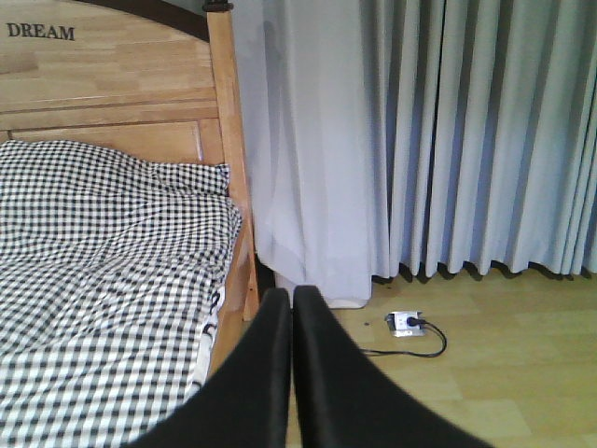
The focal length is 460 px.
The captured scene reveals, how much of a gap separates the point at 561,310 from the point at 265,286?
99.8 centimetres

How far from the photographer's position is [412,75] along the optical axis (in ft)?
4.862

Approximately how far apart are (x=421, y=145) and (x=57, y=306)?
3.927 ft

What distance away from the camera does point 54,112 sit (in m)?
1.334

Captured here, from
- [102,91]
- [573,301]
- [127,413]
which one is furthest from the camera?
[573,301]

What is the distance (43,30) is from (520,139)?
151.7 centimetres

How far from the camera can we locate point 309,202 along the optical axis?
146.5 centimetres

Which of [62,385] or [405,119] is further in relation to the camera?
[405,119]

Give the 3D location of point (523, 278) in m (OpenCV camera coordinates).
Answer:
(0.881, 0.279, 1.753)

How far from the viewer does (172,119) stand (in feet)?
4.398

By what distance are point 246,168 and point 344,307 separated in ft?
2.002

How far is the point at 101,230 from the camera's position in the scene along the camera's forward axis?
115.4 centimetres

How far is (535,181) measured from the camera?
160.3 cm

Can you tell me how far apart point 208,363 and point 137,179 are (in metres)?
0.671

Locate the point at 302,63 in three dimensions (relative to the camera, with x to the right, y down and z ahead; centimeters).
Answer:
(4.3, -41.6, 136.9)

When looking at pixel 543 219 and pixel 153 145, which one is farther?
pixel 543 219

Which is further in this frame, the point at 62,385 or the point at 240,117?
the point at 240,117

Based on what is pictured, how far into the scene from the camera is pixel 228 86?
1296 millimetres

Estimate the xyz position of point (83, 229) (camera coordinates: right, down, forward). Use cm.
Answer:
(-50.3, 6.1, 114.7)

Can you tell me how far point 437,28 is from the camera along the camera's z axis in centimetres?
143.6

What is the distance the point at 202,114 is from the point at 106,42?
0.313 meters

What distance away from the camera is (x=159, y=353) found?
68.4cm

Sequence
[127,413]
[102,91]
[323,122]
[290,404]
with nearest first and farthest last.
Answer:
[127,413] → [290,404] → [102,91] → [323,122]
